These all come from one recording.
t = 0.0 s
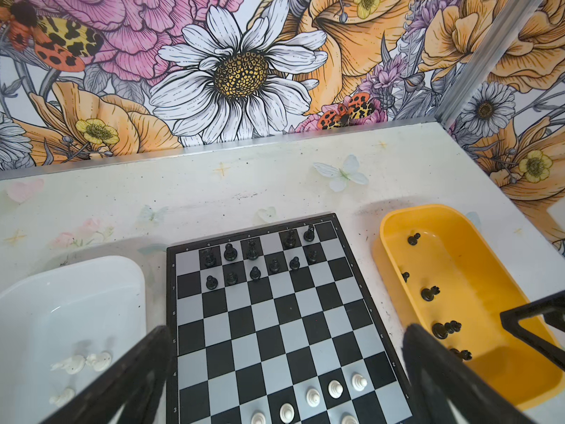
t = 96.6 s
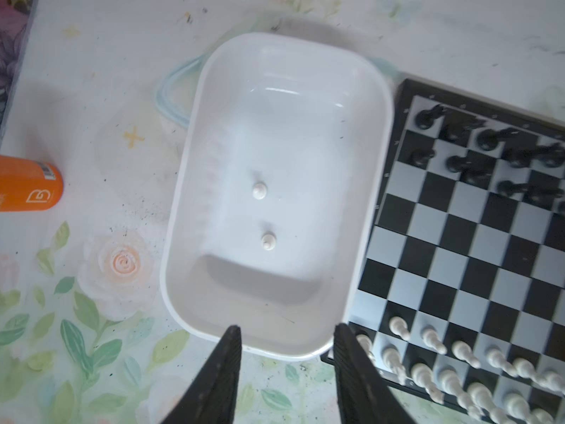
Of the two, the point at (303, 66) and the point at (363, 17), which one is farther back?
The point at (363, 17).
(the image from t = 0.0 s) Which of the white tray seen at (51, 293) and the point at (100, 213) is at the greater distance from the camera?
The point at (100, 213).
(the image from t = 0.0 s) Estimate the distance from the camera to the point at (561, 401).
Looks like 12.3 inches.
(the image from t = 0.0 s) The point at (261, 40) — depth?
16.1 inches.
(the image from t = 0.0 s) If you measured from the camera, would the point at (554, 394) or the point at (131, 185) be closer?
The point at (554, 394) is closest.
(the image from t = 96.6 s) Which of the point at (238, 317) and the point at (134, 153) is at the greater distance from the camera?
That's the point at (134, 153).
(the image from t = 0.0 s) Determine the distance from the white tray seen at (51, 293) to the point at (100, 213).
Roughly 5.6 inches.
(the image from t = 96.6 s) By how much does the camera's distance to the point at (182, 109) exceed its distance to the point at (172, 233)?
The point at (182, 109) sits 2.5 inches further back.
